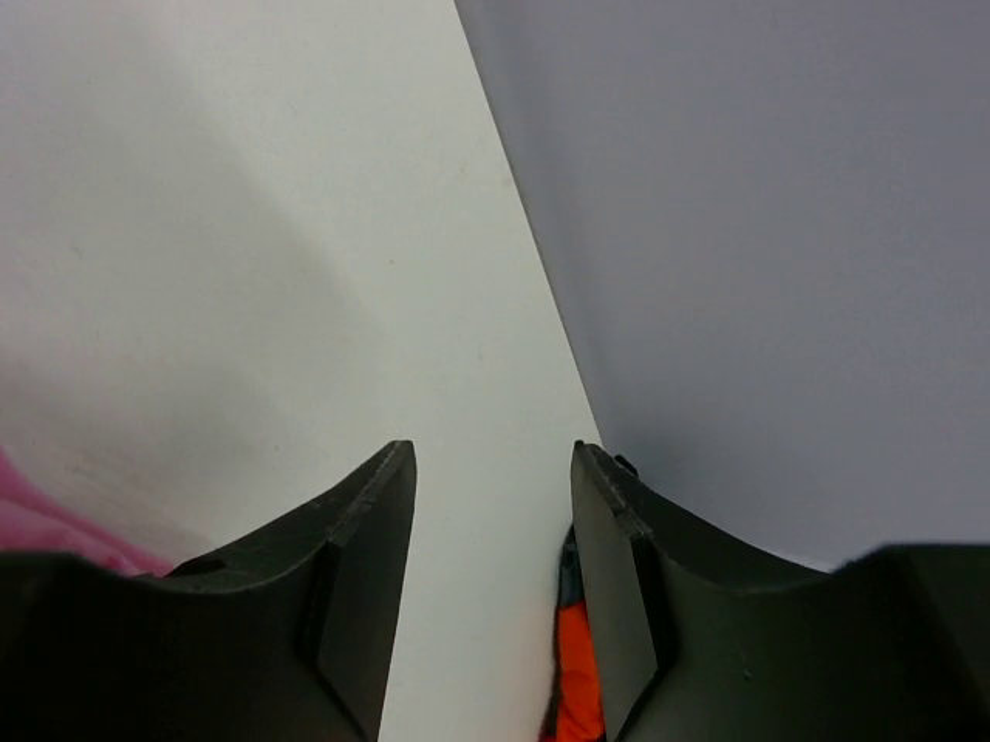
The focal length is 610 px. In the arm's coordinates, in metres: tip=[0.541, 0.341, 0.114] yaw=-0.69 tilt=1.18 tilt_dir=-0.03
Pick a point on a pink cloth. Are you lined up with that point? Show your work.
Pink cloth: at (36, 524)
Going straight down, the gripper lands at: (215, 399)
Error right in the image: about -0.056 m
Error up in the image: about -0.018 m
Image right, in the arm's axes = (cos(yaw), sin(yaw)) = (cos(-0.69), sin(-0.69)) = (0.771, -0.637)
Image up, in the arm's axes = (-sin(yaw), cos(yaw)) = (0.637, 0.771)
Move = error right * image right + error up * image up = -0.056 * (0.771, -0.637) + (-0.018) * (0.637, 0.771) = (-0.055, 0.022) m
Target = tip + move = (0.541, 0.341) + (-0.055, 0.022) = (0.486, 0.363) m
Distance to move = sqrt((-0.055)^2 + 0.022^2) = 0.059 m
Lined up (within 0.02 m)? 0.059 >= 0.02, so no
